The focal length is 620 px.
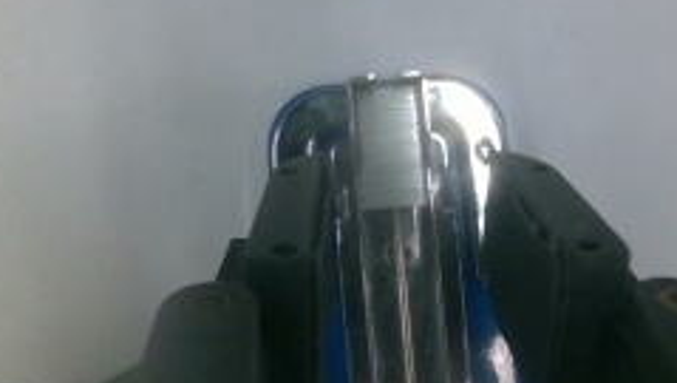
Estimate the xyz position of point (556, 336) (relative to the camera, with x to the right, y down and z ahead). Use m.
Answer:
(0.026, 0.017, 0.073)

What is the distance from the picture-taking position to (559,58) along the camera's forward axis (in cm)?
15.2

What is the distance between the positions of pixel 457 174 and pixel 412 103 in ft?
0.058

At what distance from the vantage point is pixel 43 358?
157mm

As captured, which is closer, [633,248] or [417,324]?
[417,324]

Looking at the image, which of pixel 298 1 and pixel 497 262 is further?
pixel 298 1

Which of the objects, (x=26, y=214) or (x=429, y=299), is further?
(x=26, y=214)

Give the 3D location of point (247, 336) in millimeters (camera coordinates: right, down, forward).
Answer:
(-9, 15, 64)

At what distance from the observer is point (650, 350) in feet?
0.204

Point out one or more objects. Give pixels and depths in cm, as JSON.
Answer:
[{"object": "blue stapler", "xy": [392, 131], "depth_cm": 10.3}]

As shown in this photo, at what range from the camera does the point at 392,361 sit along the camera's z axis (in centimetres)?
10.8

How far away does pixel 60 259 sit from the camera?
0.521ft

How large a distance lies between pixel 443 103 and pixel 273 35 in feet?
0.192

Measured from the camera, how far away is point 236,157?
0.157m

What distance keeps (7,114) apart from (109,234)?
1.68 inches

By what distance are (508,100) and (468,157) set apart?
4.4cm

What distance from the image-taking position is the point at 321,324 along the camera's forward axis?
0.080 m

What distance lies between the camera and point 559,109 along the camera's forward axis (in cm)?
15.1
